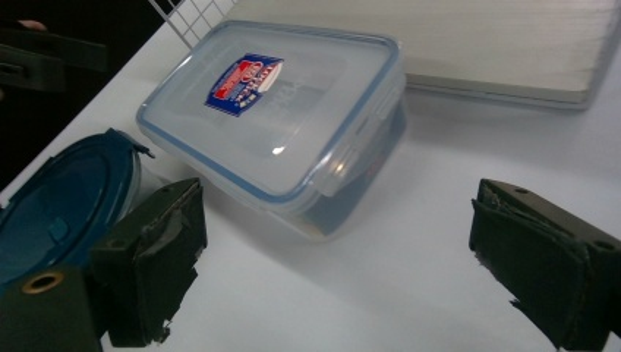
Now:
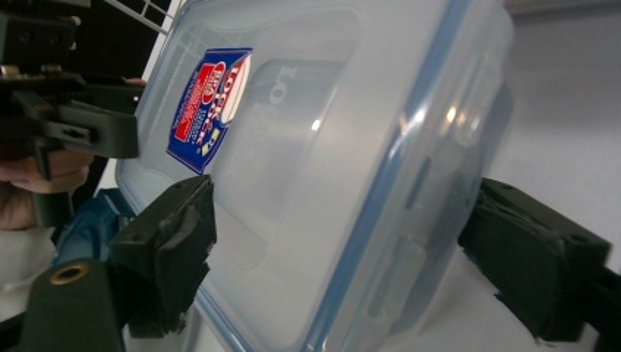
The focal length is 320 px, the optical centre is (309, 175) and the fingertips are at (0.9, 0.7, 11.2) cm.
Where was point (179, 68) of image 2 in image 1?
[218, 59]
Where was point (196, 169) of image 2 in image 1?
[234, 113]
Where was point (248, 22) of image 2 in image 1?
[278, 46]
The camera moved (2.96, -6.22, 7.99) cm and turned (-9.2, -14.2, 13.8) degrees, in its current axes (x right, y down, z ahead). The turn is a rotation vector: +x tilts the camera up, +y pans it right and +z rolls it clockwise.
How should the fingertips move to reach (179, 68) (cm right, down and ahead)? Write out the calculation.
Same point in image 1: (218, 59)
Lens distortion: small
Corrected for the turn = (218, 59) rotated by (9.2, 14.2, -13.8) degrees = (264, 22)
Disparity in x = 264 − 179 = 85 px
Pixels from centre = 264 − 309 = -45 px
Depth = (focal length × move right − pixels from centre × move ahead) ÷ disparity = (320 × 2.96 − (-45) × 7.99) ÷ 85 = (947.2 − (-359.55)) ÷ 85 = 1306.75 ÷ 85 = 15.4 cm
Right of the camera = (x − centre x) × depth ÷ focal length = (179 − 309) × 15.4 ÷ 320 = -6.3 cm
Down from the camera = (y − centre y) × depth ÷ focal length = (68 − 175) × 15.4 ÷ 320 = -5.1 cm
Offset = (right, down, depth) − fingertips = (-6.3, -5.1, 15.4) − (0.9, 0.7, 11.2) = (-7.2, -5.8, 4.2) cm
Between the fingers? no
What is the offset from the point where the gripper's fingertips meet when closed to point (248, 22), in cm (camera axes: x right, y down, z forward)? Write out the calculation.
Same point in image 1: (278, 46)
Lens distortion: small
Corrected for the turn = (278, 46) rotated by (9.2, 14.2, -13.8) degrees = (319, -15)
Disparity in x = 319 − 248 = 71 px
Pixels from centre = 319 − 309 = 10 px
Depth = (focal length × move right − pixels from centre × move ahead) ÷ disparity = (320 × 2.96 − 10 × 7.99) ÷ 71 = (947.2 − 79.9) ÷ 71 = 867.3 ÷ 71 = 12.2 cm
Right of the camera = (x − centre x) × depth ÷ focal length = (248 − 309) × 12.2 ÷ 320 = -2.3 cm
Down from the camera = (y − centre y) × depth ÷ focal length = (22 − 175) × 12.2 ÷ 320 = -5.8 cm
Offset = (right, down, depth) − fingertips = (-2.3, -5.8, 12.2) − (0.9, 0.7, 11.2) = (-3.2, -6.5, 1.0) cm
Between the fingers? no
